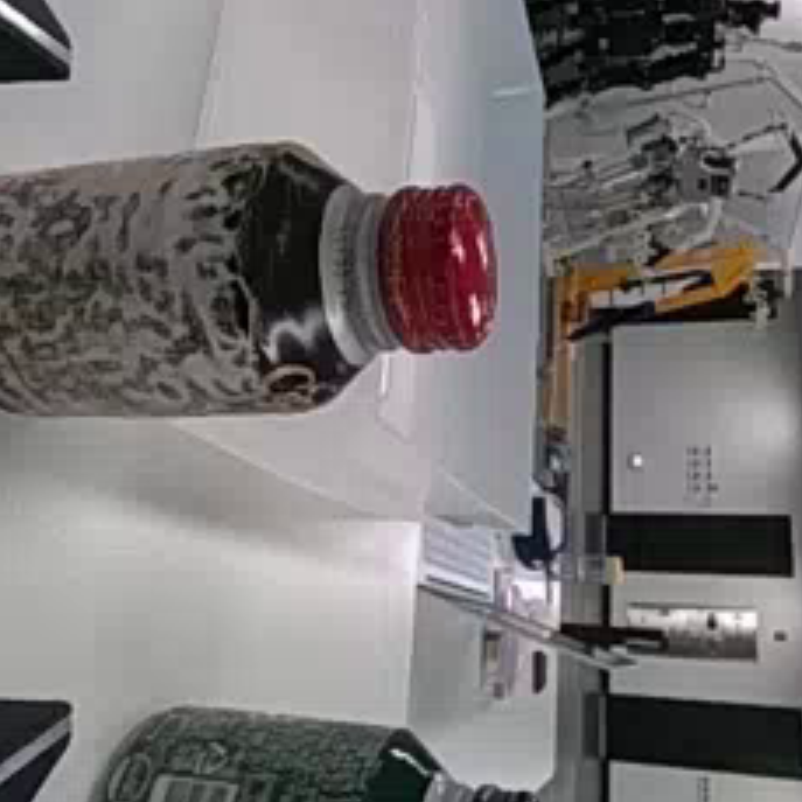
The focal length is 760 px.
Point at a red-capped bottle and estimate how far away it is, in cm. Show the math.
Location: (190, 285)
Edge pixels: (206, 150), (217, 409)
Apparent size = √((217 - 206)² + (409 - 150)²) = 259 px
True size ≈ 5.8 cm
Distance from the camera = focal length · true size / apparent size = 760 · 5.8 / 259 = 17.0 cm
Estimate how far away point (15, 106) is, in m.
0.210
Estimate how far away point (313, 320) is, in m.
0.162
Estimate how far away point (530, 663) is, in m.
1.407
